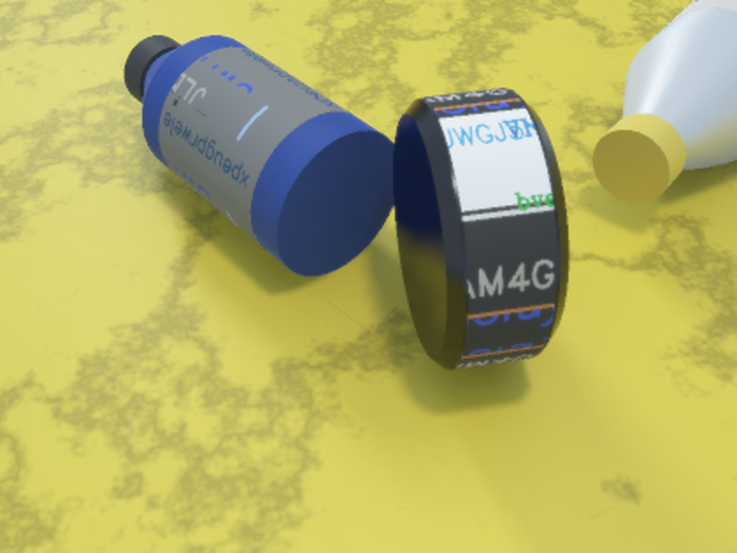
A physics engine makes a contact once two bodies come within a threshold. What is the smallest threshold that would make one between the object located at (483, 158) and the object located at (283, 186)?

7 mm

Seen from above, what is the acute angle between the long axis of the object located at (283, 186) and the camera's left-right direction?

48 deg

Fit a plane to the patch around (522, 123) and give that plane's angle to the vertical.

84 deg

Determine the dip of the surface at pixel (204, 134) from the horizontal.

54 deg

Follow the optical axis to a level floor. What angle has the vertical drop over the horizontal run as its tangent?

44 deg

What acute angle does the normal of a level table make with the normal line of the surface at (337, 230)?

90 deg

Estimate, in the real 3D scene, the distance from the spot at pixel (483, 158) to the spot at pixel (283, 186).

76 mm

